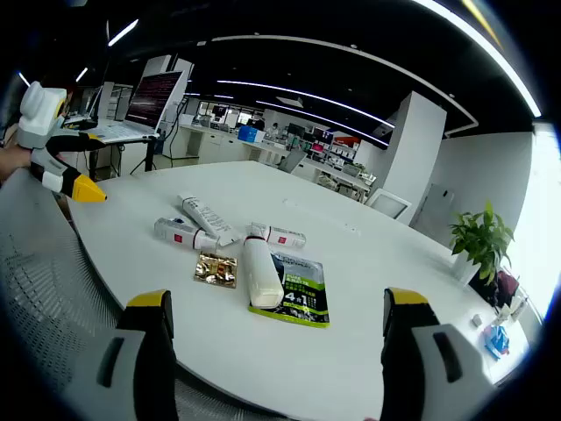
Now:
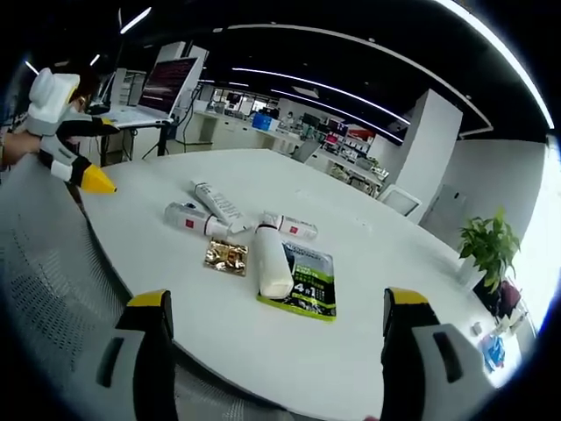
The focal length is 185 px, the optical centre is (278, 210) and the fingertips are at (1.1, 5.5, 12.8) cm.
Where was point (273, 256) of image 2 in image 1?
[262, 267]
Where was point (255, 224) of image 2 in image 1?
[243, 236]
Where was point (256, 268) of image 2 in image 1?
[246, 280]
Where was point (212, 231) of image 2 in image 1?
[201, 244]
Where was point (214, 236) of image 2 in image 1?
[203, 250]
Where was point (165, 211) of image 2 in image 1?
[154, 226]
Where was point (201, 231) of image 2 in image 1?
[189, 246]
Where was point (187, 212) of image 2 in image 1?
[175, 227]
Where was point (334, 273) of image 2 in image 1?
[324, 280]
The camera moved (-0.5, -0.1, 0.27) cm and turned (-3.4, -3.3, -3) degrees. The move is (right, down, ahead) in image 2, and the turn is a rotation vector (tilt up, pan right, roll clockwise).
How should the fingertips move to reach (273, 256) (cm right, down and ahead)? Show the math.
Same point in image 1: (262, 267)
Lens distortion: small
Corrected for the turn = (262, 267) rotated by (3.4, 3.3, 3) degrees = (270, 254)
Disparity in x = 270 - 273 = -3 px, too small to triangulate
Depth by eye ~ 25.1 cm
Right of the camera ~ -0.6 cm
Down from the camera ~ 6.4 cm
From the fingertips = (right, down, depth) - fingertips = (-0.6, 6.4, 25.1) - (1.1, 5.5, 12.8) = (-1.7, 0.9, 12.3) cm
Between the fingers? no
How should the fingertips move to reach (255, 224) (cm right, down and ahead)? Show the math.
Same point in image 1: (243, 236)
Lens distortion: small
Corrected for the turn = (243, 236) rotated by (3.4, 3.3, 3) degrees = (253, 223)
Disparity in x = 253 - 255 = -2 px, too small to triangulate
Depth by eye ~ 38.4 cm
Right of the camera = (x - centre x) * depth / focal length = (255 - 278) * 38.4 / 185 = -4.8 cm
Down from the camera = (y - centre y) * depth / focal length = (224 - 210) * 38.4 / 185 = 2.9 cm
From the fingertips = (right, down, depth) - fingertips = (-4.8, 2.9, 38.4) - (1.1, 5.5, 12.8) = (-5.9, -2.6, 25.6) cm
Between the fingers? no
